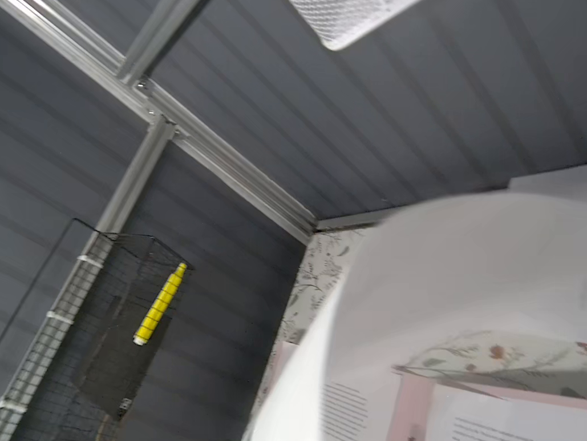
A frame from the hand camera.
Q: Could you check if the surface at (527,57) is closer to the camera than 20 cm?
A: nope
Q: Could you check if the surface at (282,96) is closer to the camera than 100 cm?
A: yep
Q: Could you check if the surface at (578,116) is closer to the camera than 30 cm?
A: nope
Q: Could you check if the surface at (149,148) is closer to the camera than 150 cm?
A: yep
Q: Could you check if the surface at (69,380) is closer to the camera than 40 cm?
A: nope
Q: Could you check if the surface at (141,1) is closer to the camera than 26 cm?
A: nope
